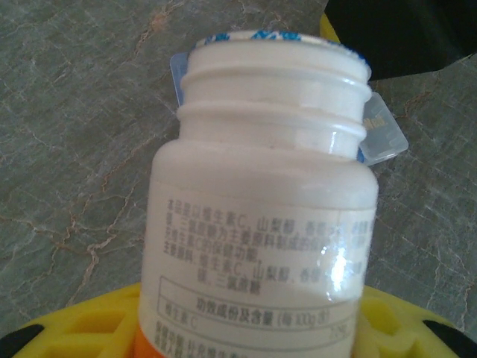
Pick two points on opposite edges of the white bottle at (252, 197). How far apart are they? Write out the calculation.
Real span ≈ 4.7 cm
Edges: (149, 188), (375, 208)
Span in the image = √((375 − 149)² + (208 − 188)²) = 227 px
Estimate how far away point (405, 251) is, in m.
0.162
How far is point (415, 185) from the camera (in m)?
0.178
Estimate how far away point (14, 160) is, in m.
0.153
